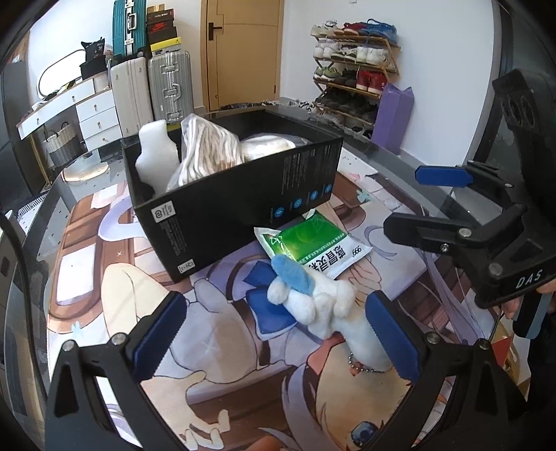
which nearer the black box seen at (222, 212) vs the white plush toy seen at (323, 301) = The white plush toy.
line length the black box seen at (222, 212) to pixel (179, 237) = 0.034 m.
the green-and-white sachet seen at (312, 246) z-depth = 0.164 m.
